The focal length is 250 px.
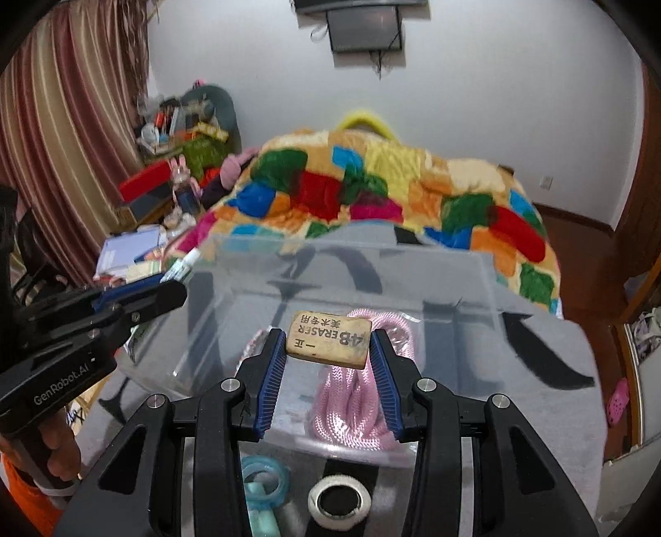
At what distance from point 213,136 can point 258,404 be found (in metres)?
1.762

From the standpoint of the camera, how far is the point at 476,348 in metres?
0.196

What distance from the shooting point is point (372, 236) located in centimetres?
42.5

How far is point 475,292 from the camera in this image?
18.2 centimetres

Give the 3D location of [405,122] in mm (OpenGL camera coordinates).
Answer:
(497, 929, -1304)

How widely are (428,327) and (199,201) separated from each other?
3.556ft

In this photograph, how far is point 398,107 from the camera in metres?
1.248

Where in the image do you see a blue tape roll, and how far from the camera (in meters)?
[265, 479], 0.136 meters

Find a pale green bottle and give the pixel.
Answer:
(265, 516)

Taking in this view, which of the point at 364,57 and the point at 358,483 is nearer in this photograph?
the point at 358,483

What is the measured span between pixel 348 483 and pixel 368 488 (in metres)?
0.032

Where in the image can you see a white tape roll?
[339, 500]

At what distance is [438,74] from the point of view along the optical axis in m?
1.010

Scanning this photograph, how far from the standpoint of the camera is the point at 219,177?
0.936 meters

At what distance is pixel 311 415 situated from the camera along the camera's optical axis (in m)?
0.171

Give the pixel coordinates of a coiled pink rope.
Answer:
(351,409)

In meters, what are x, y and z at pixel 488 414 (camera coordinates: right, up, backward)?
(0.053, -0.045, -0.060)

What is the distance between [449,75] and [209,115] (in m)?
1.539

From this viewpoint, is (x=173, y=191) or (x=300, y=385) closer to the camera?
(x=300, y=385)

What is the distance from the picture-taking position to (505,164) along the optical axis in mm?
1250

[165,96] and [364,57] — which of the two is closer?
[364,57]
